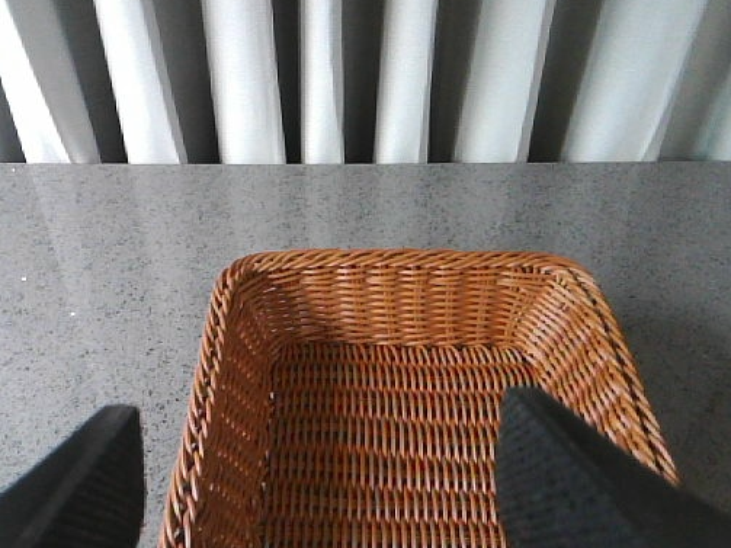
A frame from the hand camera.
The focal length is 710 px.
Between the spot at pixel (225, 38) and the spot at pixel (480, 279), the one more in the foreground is the spot at pixel (480, 279).
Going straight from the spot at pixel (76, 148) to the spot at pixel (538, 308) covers 45 centimetres.
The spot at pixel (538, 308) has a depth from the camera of 48 centimetres.
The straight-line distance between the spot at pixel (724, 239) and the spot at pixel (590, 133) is 15 centimetres.
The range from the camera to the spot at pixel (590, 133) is 68 centimetres.
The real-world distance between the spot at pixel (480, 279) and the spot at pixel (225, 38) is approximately 31 centimetres.
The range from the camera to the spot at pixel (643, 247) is 59 centimetres.
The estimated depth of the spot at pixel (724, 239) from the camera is 61 centimetres.
